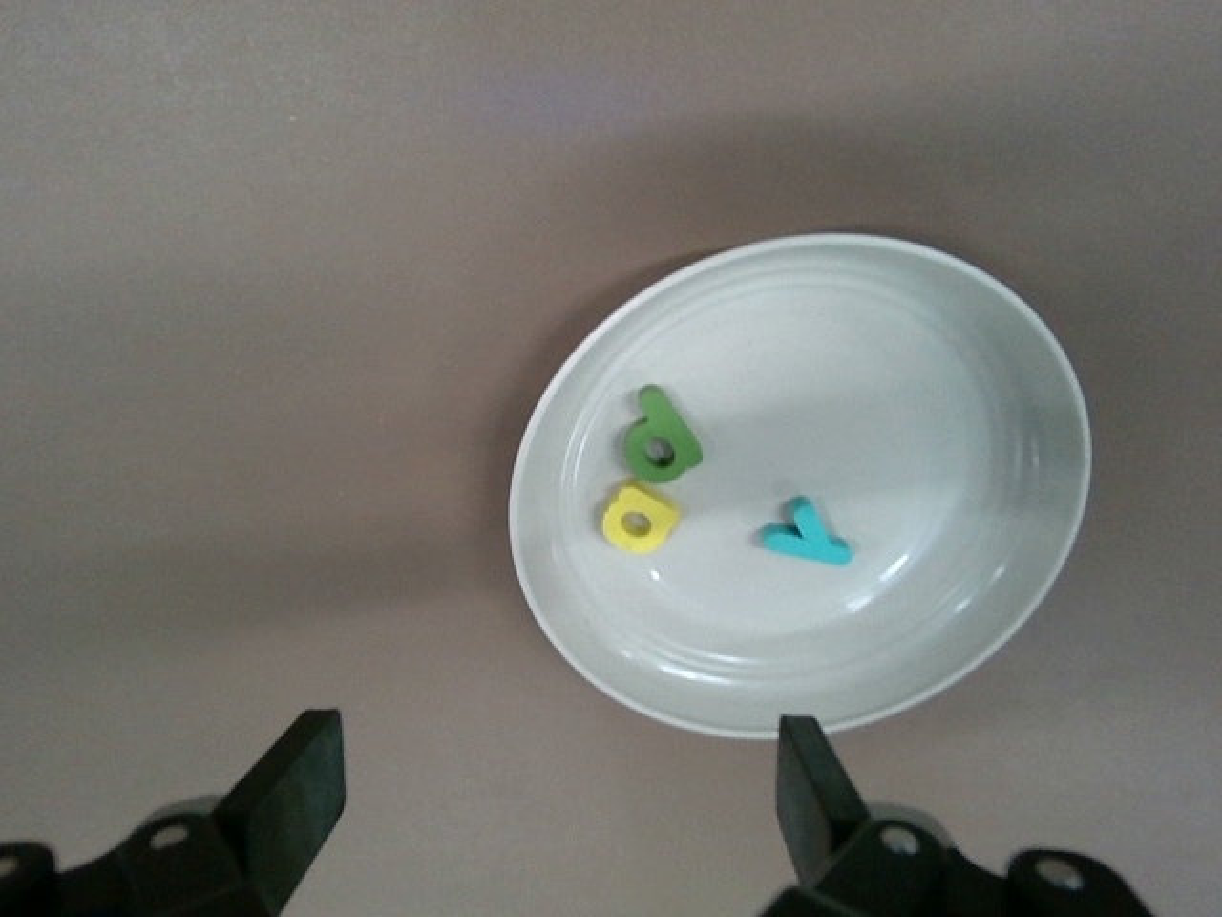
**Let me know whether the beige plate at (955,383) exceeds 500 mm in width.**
no

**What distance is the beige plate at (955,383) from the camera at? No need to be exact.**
0.25 m

